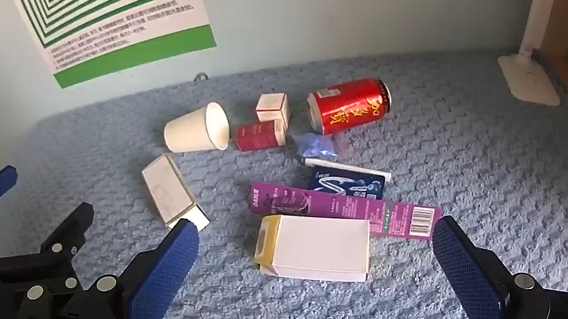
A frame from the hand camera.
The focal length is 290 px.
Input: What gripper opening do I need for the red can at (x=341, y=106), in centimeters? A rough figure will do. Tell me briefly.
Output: The true width of the red can at (x=341, y=106) is 6 centimeters.
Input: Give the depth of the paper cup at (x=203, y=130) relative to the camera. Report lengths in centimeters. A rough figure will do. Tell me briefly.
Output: The paper cup at (x=203, y=130) appears at a camera distance of 39 centimeters.
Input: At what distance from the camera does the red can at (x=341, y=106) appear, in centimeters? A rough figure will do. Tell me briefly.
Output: The depth of the red can at (x=341, y=106) is 39 centimeters.
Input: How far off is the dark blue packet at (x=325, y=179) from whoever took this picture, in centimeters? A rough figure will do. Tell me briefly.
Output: The z-distance from the camera to the dark blue packet at (x=325, y=179) is 36 centimeters.
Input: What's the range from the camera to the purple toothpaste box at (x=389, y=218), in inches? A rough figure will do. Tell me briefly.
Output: The range from the camera to the purple toothpaste box at (x=389, y=218) is 12 inches.
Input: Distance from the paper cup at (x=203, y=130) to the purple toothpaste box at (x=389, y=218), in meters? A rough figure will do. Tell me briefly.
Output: The purple toothpaste box at (x=389, y=218) and the paper cup at (x=203, y=130) are 0.27 meters apart.
